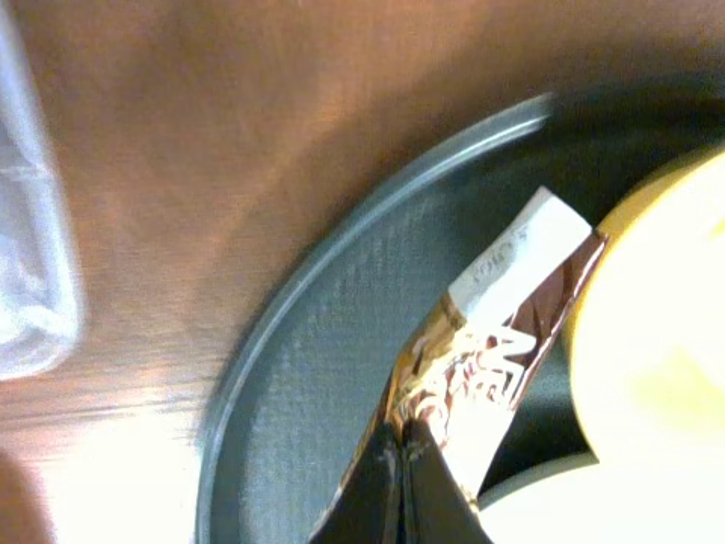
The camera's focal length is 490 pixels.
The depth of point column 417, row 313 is 18.2 cm.
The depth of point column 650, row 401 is 14.4 cm.
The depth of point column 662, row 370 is 14.4 cm.
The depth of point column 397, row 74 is 16.7 cm.
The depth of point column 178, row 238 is 18.6 cm.
